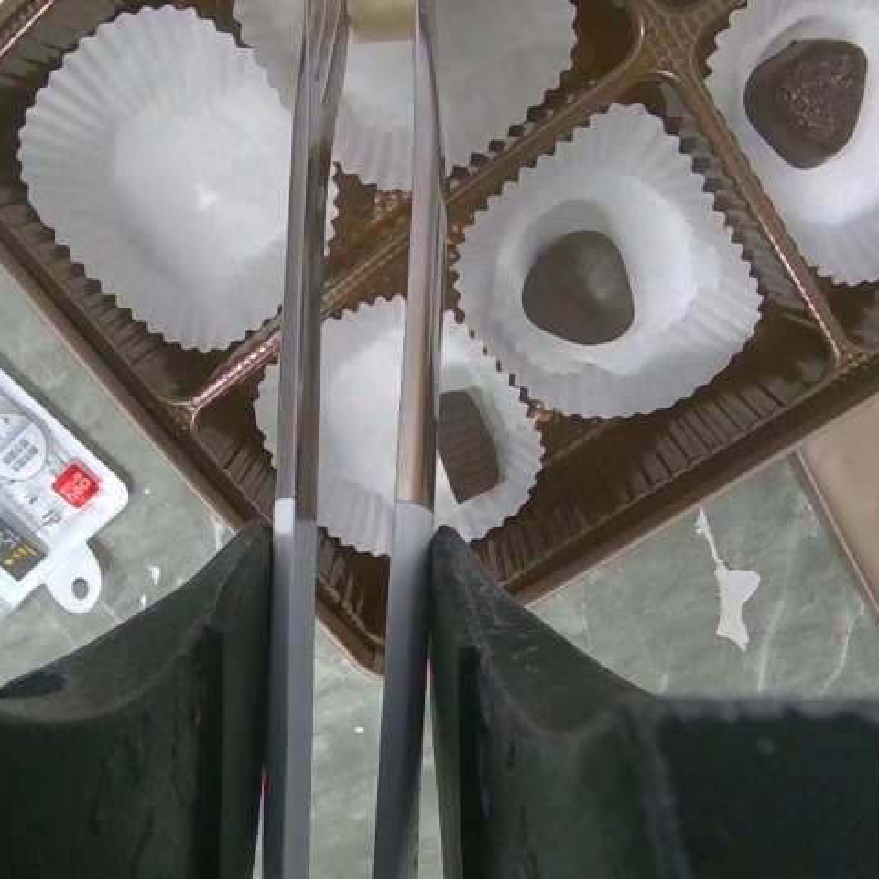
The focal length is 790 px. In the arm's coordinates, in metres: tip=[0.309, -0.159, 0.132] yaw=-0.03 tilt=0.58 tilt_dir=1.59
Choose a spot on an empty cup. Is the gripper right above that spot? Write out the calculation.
Empty cup: pixel (513, 72)
Spot straight below the gripper: (381, 399)
Offset right in the image ~ 0.035 m
Offset up in the image ~ 0.093 m
Image right, in the arm's axes = (cos(yaw), sin(yaw)) = (cos(-0.03), sin(-0.03)) = (1.000, -0.030)
Image up, in the arm's axes = (-sin(yaw), cos(yaw)) = (0.030, 1.000)
Move = offset right * image right + offset up * image up = 0.035 * (1.000, -0.030) + 0.093 * (0.030, 1.000) = (0.038, 0.092) m
Target = tip + move = (0.309, -0.159) + (0.038, 0.092) = (0.347, -0.067) m
Distance to move = sqrt(0.038**2 + 0.092**2) = 0.100 m
Lined up (within 0.02 m)? 0.100 >= 0.02, so no
